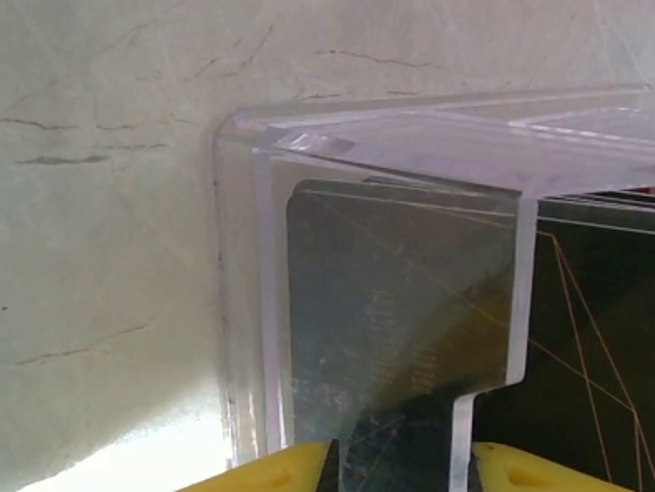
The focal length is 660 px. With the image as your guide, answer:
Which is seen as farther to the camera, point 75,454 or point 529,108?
point 529,108

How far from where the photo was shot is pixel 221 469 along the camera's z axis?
11.2 centimetres

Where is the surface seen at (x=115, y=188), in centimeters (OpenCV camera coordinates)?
(-2.8, -0.8, 9.1)

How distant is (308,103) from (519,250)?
41 millimetres

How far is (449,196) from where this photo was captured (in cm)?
8.1

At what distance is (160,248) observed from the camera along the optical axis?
0.315 feet

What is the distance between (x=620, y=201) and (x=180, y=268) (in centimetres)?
6.2

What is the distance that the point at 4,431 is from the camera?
0.094 metres

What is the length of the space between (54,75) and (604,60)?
0.100m

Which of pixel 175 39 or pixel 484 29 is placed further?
pixel 484 29

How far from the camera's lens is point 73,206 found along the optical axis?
8.9 cm

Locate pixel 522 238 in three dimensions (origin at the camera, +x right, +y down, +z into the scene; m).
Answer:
(0.024, -0.001, 0.078)

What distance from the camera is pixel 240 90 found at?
0.094m

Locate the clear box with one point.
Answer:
(369, 147)

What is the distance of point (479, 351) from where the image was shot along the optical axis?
0.269 feet

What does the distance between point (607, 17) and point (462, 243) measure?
2.85 inches

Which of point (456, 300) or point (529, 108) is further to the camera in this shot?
point (529, 108)

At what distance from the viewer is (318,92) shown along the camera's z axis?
100 millimetres
